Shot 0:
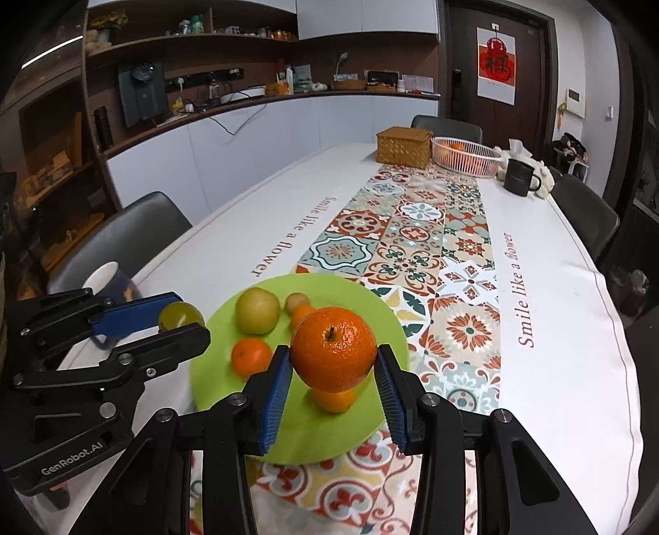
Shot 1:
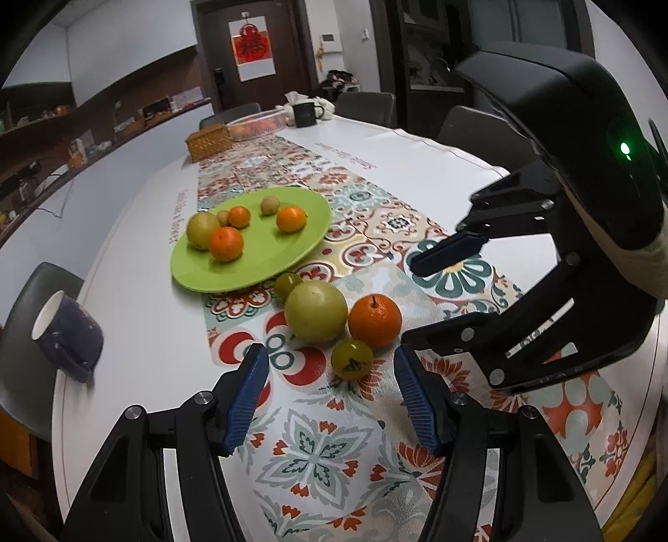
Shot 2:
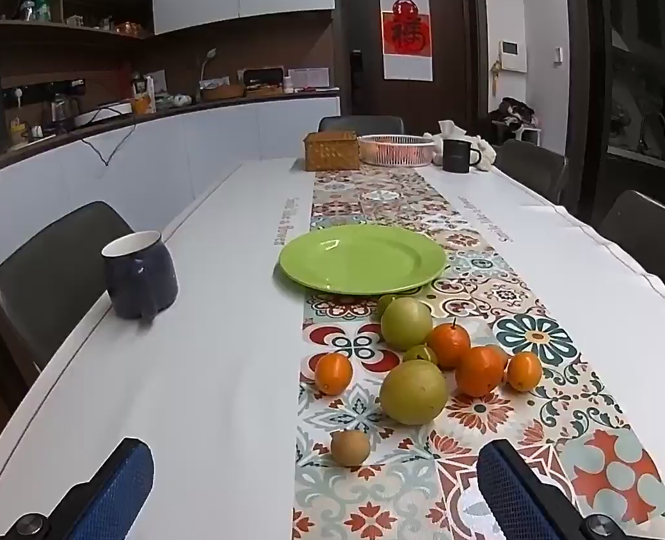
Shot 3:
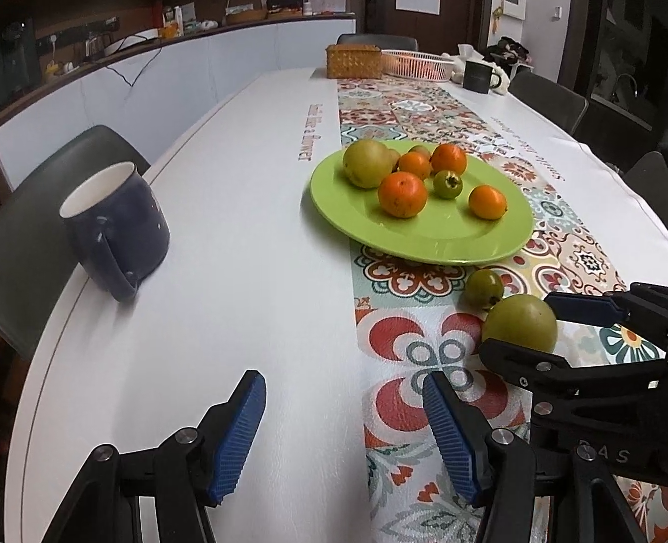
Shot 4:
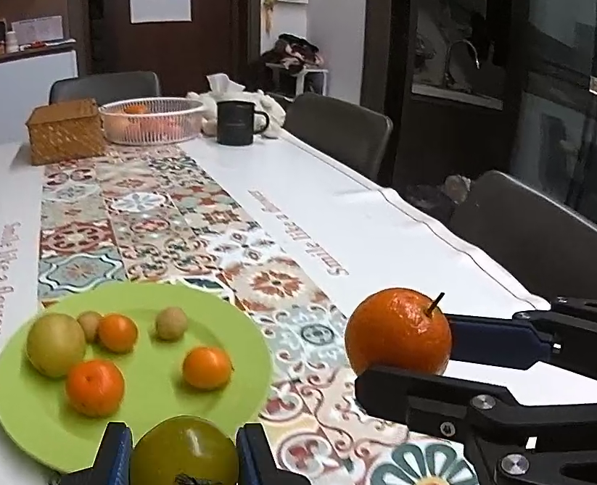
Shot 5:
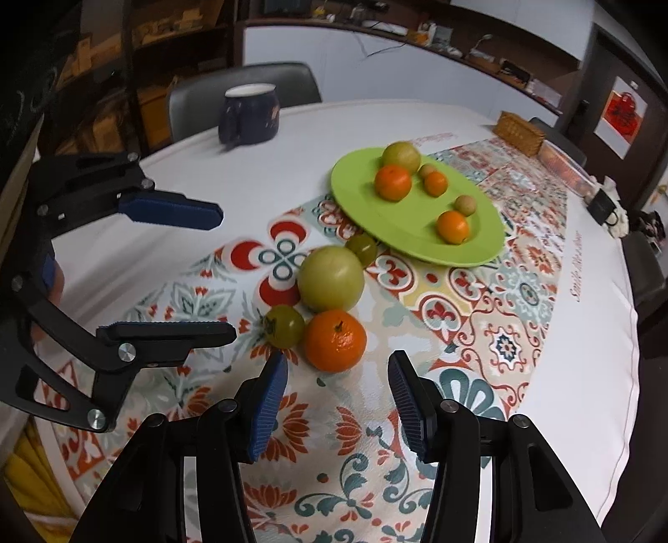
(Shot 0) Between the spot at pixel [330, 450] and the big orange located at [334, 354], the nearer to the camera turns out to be the big orange located at [334, 354].
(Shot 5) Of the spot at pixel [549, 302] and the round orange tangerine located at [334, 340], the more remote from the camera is the spot at pixel [549, 302].
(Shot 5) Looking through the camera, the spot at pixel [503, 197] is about 0.352 metres away.
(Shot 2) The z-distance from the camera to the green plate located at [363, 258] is 0.535 metres.
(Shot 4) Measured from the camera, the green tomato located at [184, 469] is 0.095 metres away.
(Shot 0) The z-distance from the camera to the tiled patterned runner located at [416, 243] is 0.383 metres.
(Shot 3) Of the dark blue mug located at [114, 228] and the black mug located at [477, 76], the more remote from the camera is the black mug.
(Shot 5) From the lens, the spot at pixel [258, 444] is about 0.070 metres away.
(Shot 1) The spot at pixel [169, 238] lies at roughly 0.371 metres from the camera.
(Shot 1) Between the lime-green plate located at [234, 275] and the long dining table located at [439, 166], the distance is 0.417 metres.
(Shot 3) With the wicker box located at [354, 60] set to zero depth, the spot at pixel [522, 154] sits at -0.308 metres.
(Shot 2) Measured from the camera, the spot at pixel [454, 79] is 2.368 metres away.
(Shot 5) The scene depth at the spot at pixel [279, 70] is 0.417 metres.
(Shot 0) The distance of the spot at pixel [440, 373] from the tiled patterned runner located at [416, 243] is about 0.221 metres.
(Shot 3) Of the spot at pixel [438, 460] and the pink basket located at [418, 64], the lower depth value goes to the spot at pixel [438, 460].
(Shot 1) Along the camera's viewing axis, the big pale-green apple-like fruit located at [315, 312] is 0.178 metres out.
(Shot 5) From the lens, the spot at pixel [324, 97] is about 0.954 metres away.
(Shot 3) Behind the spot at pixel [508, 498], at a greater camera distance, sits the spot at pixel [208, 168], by 0.318 metres.
